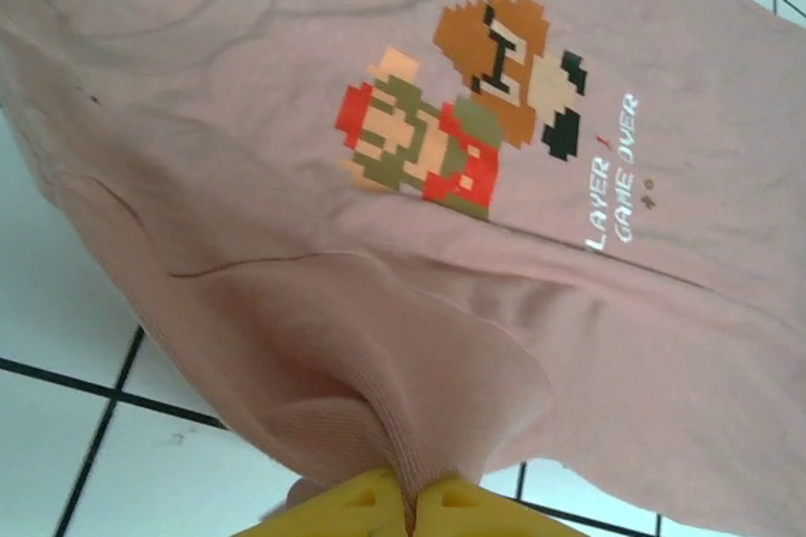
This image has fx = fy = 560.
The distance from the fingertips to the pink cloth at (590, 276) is 27.5 cm.
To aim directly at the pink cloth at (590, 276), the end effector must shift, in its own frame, down.
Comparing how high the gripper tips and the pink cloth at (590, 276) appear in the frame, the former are lower.
